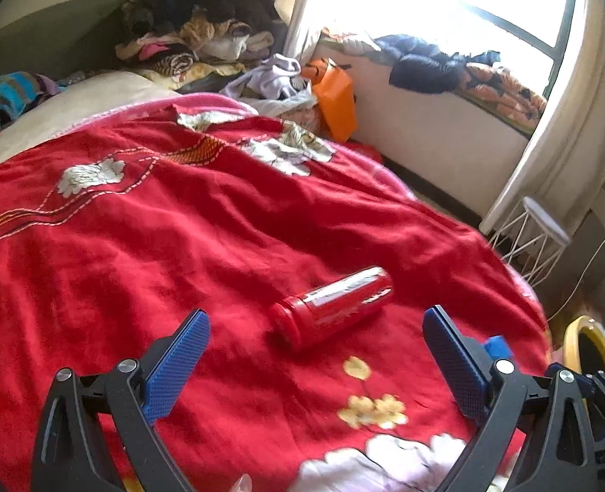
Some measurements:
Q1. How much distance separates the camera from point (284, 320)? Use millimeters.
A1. Close to 153 mm.

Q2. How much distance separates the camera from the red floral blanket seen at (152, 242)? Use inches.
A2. Around 7.4 in.

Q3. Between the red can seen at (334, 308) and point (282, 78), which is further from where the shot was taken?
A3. The more distant is point (282, 78).

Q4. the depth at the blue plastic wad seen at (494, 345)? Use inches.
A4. Roughly 6.6 in.

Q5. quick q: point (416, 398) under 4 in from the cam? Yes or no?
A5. No.

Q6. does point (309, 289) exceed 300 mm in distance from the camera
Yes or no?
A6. No.

